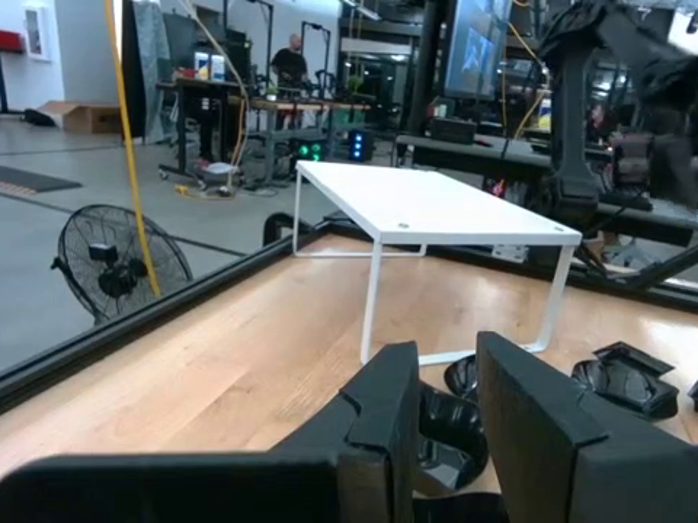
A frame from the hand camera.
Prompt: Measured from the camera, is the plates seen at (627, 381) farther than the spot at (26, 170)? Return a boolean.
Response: false

